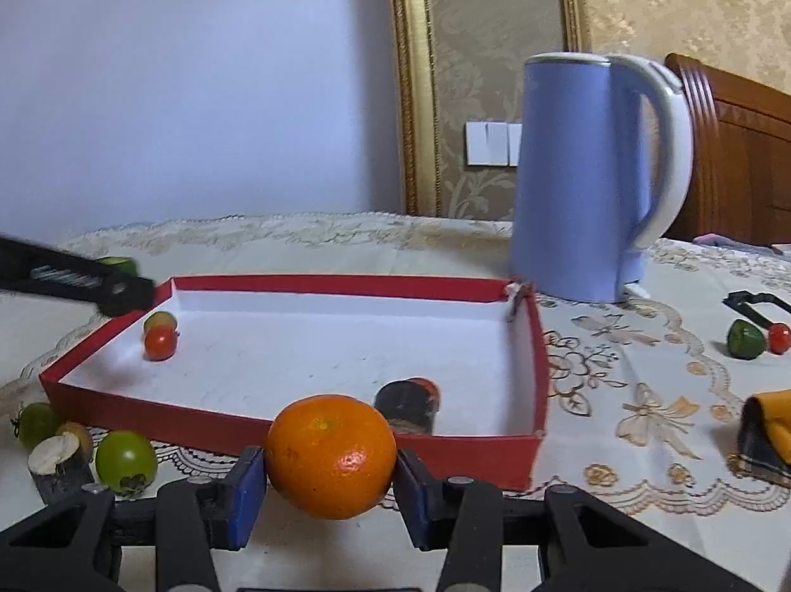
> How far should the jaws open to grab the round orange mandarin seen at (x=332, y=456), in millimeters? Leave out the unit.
37
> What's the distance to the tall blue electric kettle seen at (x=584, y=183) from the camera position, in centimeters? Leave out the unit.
35.2
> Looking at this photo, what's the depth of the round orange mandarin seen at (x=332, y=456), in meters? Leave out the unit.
0.123
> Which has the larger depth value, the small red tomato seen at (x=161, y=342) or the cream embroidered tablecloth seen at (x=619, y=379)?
small red tomato
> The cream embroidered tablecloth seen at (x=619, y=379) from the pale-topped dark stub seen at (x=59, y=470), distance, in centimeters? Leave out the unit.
34.4
